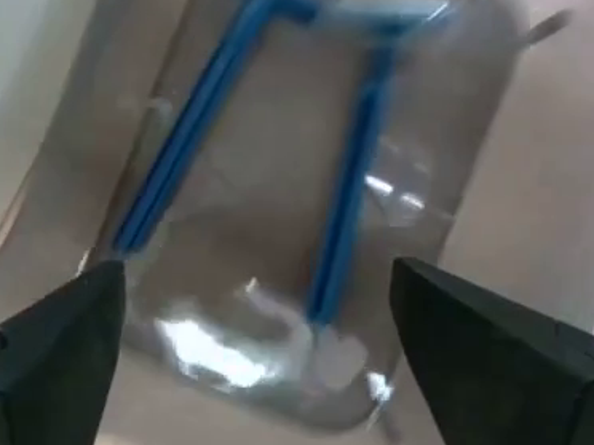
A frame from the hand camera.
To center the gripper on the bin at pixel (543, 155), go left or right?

Right

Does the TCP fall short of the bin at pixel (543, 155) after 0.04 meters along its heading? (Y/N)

Y

